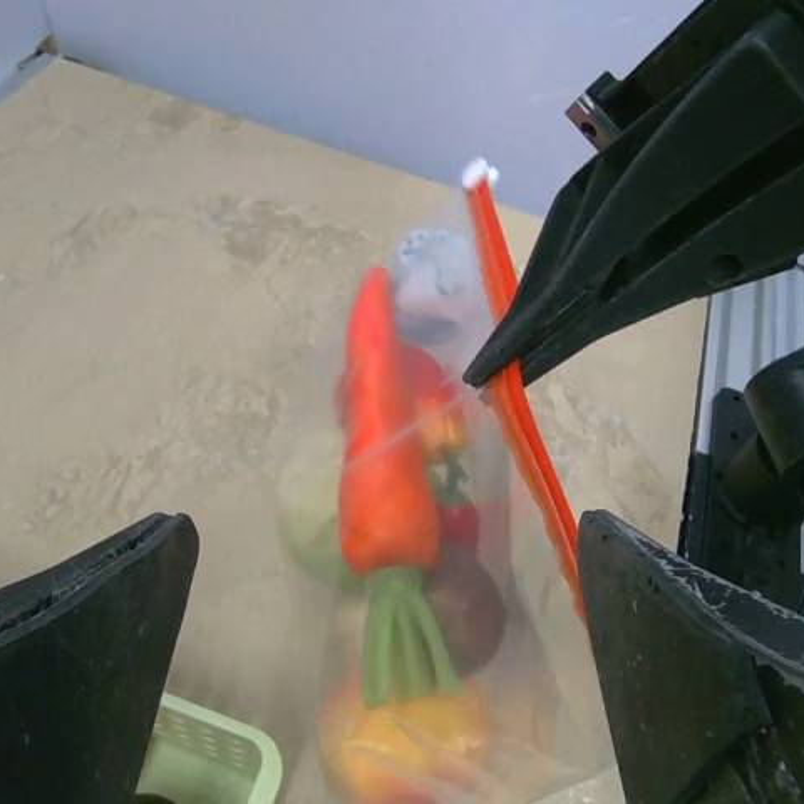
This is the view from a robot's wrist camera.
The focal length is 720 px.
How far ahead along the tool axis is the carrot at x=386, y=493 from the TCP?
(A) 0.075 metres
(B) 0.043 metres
(A)
